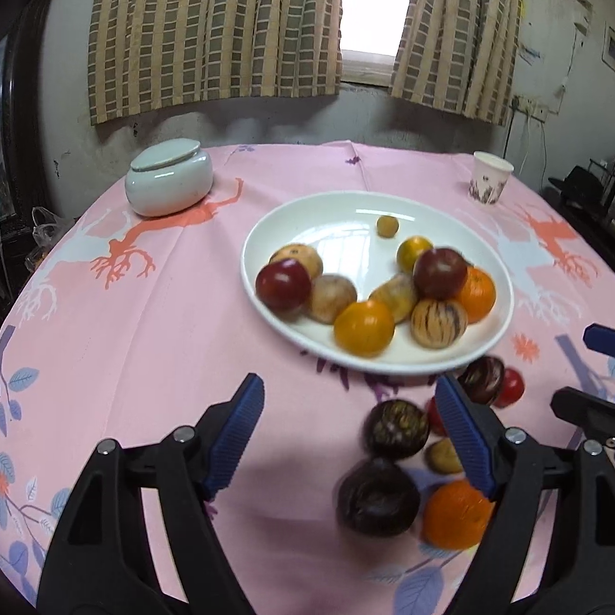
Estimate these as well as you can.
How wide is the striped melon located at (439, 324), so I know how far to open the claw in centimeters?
4.2
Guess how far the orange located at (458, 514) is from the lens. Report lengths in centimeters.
11.2
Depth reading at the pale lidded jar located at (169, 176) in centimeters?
30.0
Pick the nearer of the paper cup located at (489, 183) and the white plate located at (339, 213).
white plate
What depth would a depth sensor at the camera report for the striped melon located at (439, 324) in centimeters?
19.7
